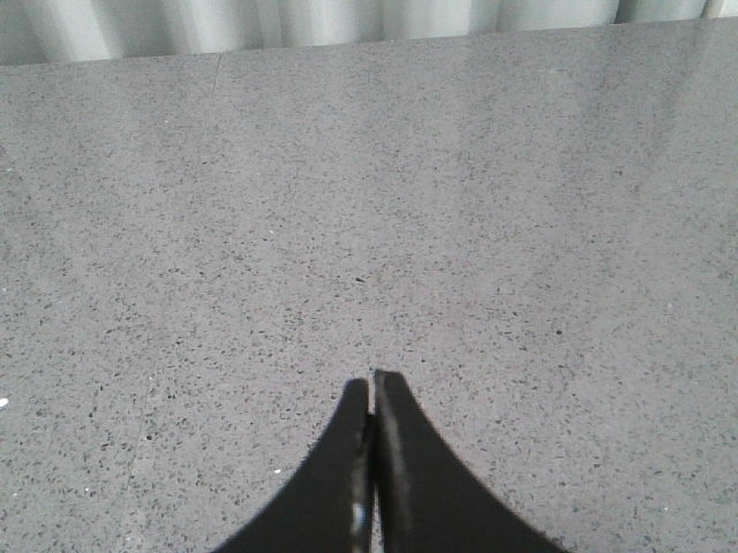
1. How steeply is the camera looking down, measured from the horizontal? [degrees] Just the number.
46
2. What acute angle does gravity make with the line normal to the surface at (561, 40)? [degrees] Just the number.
0
